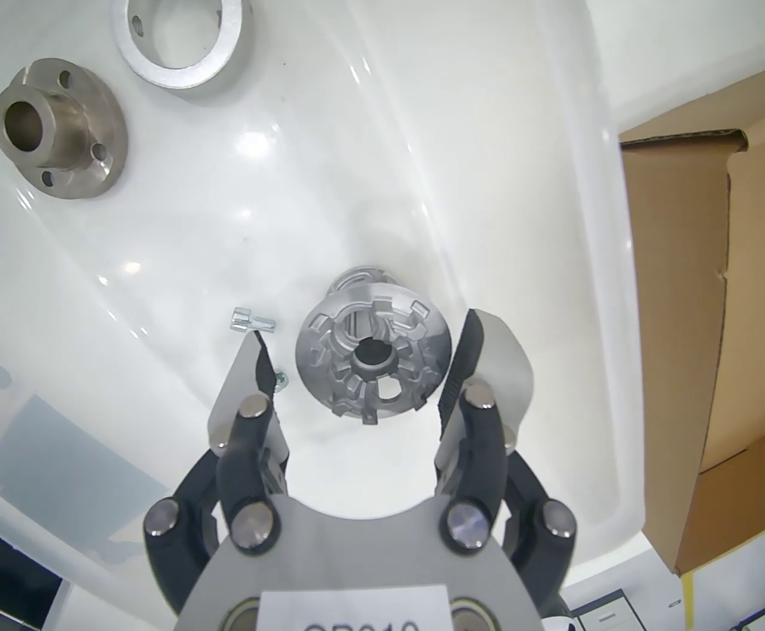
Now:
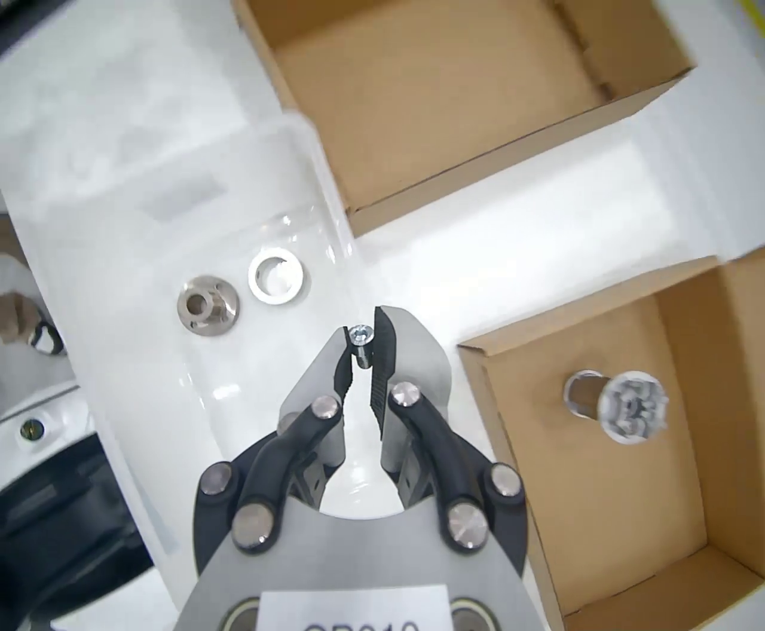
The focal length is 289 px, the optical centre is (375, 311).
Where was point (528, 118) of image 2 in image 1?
out of view
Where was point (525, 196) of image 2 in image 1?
out of view
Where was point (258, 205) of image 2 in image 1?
out of view
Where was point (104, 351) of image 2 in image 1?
out of view
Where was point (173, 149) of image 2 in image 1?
out of view
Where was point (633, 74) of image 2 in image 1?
out of view
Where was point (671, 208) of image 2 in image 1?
out of view
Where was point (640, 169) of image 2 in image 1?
out of view
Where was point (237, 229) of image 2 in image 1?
out of view
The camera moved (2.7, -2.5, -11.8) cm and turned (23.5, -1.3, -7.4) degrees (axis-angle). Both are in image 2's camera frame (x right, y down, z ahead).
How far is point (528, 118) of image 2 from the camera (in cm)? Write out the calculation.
Same point in image 1: out of view, so can't triangulate
Depth ≈ 26.6 cm
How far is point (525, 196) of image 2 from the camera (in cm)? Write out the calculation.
Same point in image 1: out of view, so can't triangulate
Depth ≈ 26.8 cm
